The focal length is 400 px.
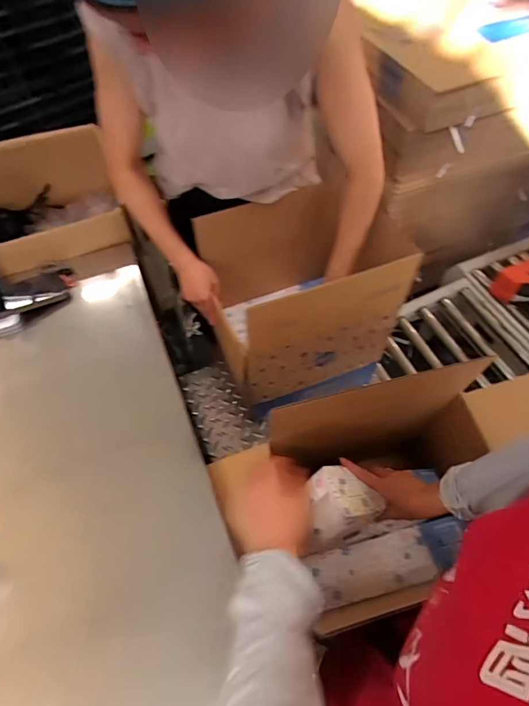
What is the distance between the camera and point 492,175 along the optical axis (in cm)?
121.7

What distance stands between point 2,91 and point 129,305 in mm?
942

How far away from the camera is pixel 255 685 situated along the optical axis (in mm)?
304

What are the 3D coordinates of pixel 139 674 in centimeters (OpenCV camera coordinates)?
(-18.4, 47.2, 57.5)

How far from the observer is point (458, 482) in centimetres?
53.8

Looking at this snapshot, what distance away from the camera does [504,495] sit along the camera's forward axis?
1.451 feet

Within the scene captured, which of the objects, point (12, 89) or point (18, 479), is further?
point (12, 89)

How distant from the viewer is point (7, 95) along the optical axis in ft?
4.012

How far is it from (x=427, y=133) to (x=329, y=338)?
26.13 inches

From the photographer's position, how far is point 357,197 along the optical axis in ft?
2.344

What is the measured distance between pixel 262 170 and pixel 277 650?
2.317 feet

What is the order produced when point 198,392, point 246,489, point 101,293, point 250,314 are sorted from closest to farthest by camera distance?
point 246,489, point 250,314, point 101,293, point 198,392

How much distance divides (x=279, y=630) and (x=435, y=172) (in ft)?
3.946

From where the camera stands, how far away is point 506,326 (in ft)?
3.854

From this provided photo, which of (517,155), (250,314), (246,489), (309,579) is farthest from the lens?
(517,155)

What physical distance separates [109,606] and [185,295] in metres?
0.589

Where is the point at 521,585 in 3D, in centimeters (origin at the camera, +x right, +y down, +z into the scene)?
(16.2, 14.6, 24.9)

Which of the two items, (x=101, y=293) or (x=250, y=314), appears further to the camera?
(x=101, y=293)

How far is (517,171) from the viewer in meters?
1.259

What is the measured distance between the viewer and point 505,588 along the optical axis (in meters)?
0.257

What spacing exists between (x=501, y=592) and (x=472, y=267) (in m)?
1.193

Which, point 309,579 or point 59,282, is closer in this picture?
point 309,579

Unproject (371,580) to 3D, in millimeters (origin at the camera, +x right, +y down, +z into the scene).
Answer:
(182, 387, 672)
